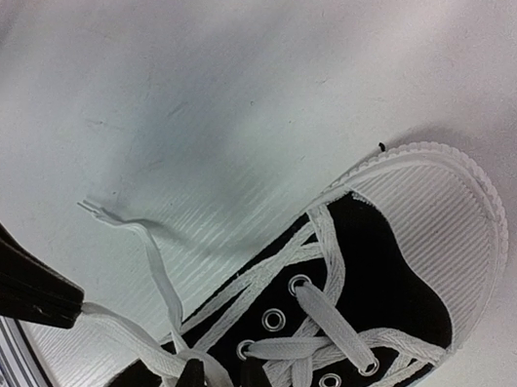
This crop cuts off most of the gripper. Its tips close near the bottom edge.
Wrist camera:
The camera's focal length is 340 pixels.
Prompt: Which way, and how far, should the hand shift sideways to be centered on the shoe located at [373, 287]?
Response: right 5.2 centimetres

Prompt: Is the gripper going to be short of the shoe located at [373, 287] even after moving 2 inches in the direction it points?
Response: no

